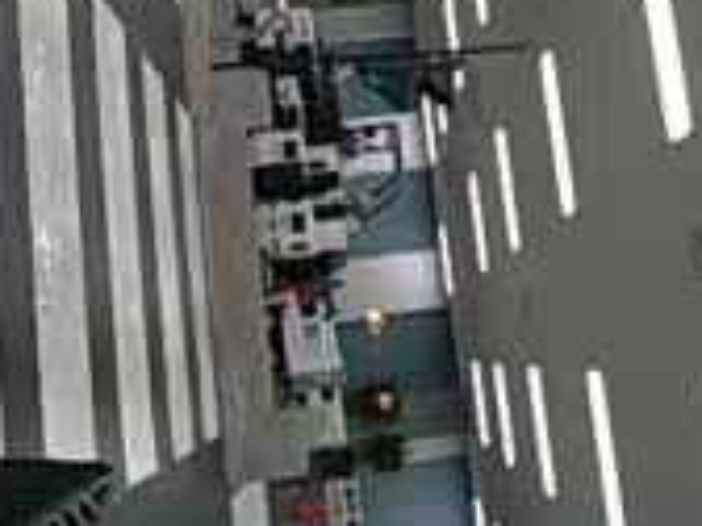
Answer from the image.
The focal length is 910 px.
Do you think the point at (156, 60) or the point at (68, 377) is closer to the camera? The point at (68, 377)
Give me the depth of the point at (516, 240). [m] 8.58 metres
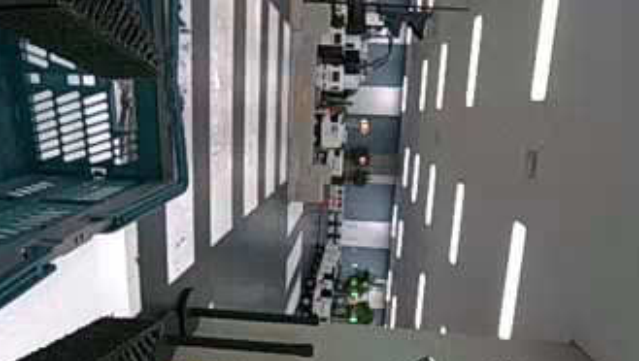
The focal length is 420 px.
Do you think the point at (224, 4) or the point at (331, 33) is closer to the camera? The point at (224, 4)
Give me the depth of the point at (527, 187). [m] 3.97 metres
